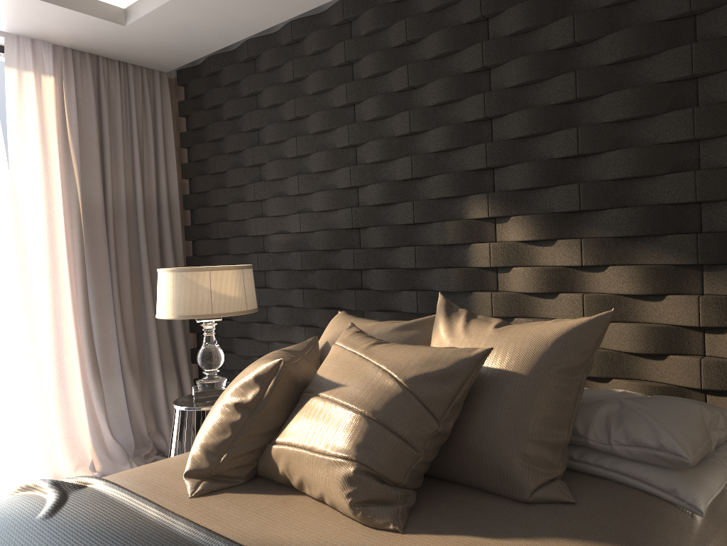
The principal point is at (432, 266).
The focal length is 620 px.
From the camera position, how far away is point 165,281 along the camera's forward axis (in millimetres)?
2829

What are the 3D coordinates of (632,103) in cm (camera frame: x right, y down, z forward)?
(67, -55, 209)

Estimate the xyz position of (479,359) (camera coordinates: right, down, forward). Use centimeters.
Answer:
(12, 24, 165)

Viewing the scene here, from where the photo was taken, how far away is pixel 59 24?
319 cm

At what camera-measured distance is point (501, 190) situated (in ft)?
8.19

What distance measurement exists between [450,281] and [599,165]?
79 cm

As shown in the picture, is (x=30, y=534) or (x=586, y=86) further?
(x=586, y=86)

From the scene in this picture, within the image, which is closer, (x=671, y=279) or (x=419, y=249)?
(x=671, y=279)

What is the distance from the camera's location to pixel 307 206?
329 centimetres

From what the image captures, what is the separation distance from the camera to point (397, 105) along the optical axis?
2816mm

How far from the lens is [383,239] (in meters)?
2.88

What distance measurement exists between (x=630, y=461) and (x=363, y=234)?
1.72 meters

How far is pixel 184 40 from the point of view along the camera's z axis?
11.5 ft

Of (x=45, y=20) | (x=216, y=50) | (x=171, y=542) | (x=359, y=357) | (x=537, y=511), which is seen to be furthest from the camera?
(x=216, y=50)

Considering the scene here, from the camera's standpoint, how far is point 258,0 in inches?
118

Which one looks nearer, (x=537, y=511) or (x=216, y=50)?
(x=537, y=511)

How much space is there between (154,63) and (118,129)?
48cm

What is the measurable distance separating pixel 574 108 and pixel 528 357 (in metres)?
1.03

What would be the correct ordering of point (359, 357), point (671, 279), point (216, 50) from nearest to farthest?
point (359, 357) < point (671, 279) < point (216, 50)

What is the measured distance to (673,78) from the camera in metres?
2.02

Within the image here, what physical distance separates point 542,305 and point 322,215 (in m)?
1.33

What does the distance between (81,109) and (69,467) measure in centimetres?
203

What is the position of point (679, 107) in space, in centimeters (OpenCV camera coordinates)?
(80, -52, 203)
